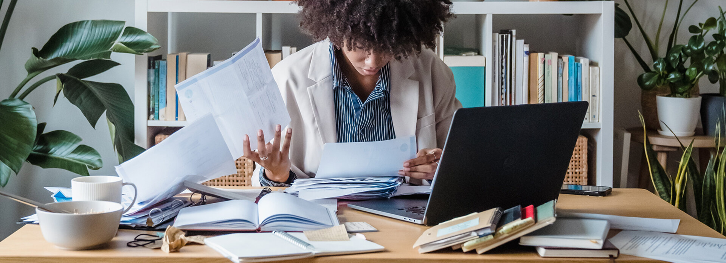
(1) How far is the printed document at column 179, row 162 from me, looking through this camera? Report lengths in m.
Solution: 1.78
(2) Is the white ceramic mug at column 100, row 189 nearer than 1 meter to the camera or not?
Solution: no
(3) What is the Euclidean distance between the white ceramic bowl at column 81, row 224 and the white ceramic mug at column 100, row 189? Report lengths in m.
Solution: 0.20
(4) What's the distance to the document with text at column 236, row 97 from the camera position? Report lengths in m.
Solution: 1.95
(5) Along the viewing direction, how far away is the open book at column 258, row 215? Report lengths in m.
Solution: 1.70
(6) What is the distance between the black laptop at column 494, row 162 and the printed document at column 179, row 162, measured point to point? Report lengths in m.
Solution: 0.69
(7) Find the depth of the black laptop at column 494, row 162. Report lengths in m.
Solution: 1.65
